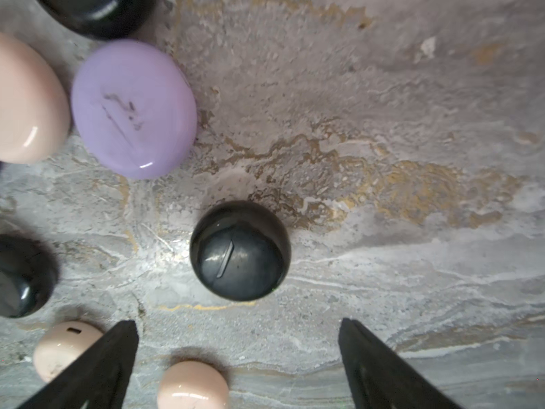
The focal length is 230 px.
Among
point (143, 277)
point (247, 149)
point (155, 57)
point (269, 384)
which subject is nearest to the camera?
point (155, 57)

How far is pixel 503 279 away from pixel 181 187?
0.556ft

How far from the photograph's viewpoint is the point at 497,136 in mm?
109

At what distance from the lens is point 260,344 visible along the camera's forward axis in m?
0.15

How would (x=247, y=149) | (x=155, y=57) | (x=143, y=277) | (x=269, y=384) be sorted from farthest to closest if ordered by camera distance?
(x=269, y=384), (x=143, y=277), (x=247, y=149), (x=155, y=57)

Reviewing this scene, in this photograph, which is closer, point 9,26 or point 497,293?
point 9,26

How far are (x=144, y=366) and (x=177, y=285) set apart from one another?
0.261ft

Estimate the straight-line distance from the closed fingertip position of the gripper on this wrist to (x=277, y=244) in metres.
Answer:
0.04

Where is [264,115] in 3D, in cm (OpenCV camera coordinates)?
(-0.5, -3.7, 10.1)

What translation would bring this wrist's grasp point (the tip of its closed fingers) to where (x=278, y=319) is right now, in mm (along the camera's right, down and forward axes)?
(16, 17, 49)

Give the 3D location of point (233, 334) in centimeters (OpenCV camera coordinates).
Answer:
(-2.7, 7.9, 14.8)

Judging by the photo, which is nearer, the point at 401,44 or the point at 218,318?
the point at 401,44

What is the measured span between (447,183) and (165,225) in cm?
13.8

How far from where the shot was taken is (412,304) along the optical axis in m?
0.14

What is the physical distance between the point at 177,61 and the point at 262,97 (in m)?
0.04

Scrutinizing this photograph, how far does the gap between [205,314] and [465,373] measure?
163 millimetres

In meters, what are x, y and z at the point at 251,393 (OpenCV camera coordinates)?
(-0.016, 0.129, 0.168)

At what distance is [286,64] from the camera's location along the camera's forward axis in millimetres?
95

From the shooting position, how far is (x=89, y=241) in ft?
0.39

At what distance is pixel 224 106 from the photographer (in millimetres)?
99

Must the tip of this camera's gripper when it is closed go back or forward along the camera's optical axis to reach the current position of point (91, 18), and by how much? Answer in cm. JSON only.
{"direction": "back", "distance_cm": 2.4}

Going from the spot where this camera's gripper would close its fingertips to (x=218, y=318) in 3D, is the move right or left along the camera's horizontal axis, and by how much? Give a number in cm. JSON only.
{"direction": "left", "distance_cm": 2.2}

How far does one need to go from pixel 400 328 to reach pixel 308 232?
8.1cm

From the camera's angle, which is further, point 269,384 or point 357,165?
point 269,384

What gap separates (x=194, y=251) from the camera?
4.12 inches

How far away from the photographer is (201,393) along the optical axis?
0.460 ft

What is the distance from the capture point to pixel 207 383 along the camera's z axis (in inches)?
5.65
